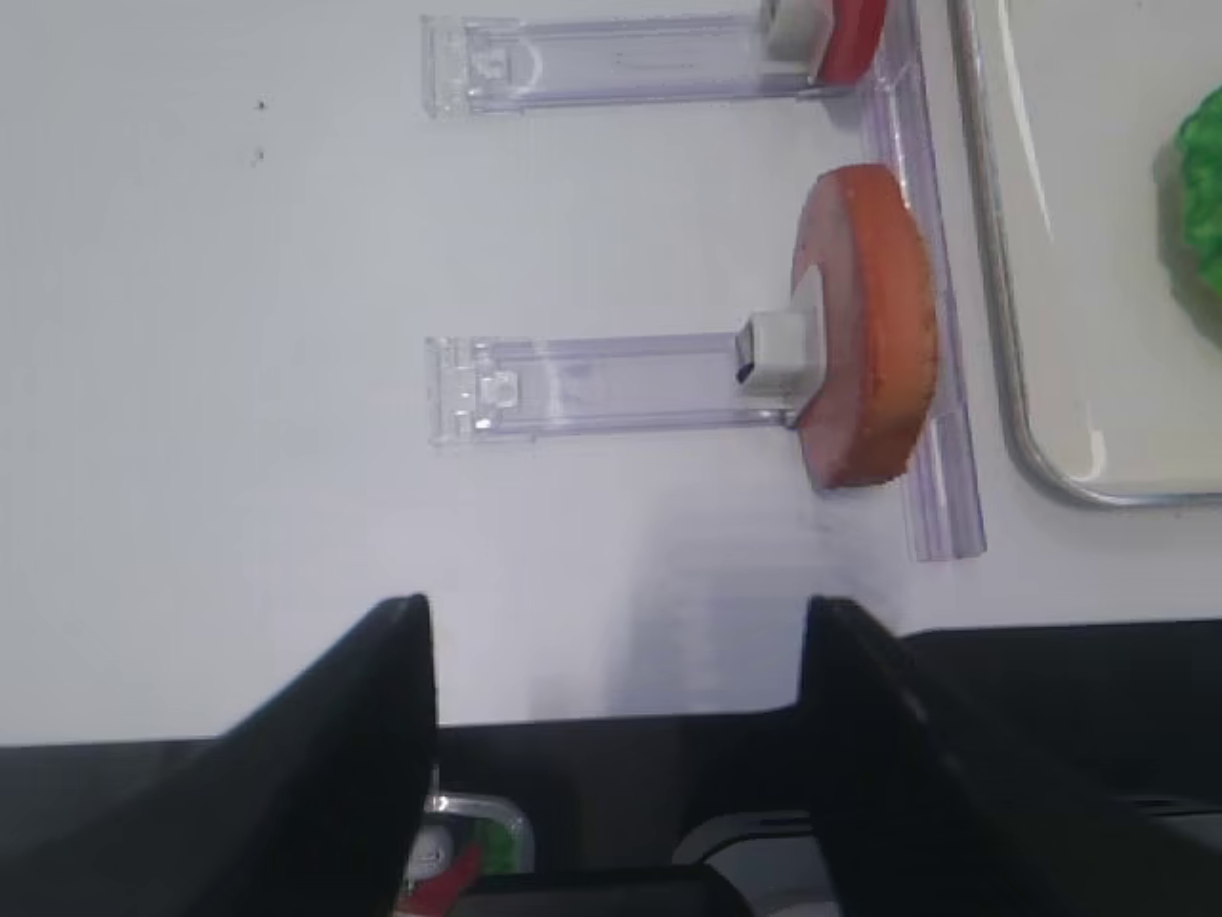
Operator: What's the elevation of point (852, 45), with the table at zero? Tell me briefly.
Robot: Its height is 4.4 cm.
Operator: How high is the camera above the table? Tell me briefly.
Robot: It's 31.8 cm up.
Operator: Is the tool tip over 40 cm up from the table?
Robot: No.
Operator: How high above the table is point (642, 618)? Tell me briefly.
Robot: It's 0.0 cm up.
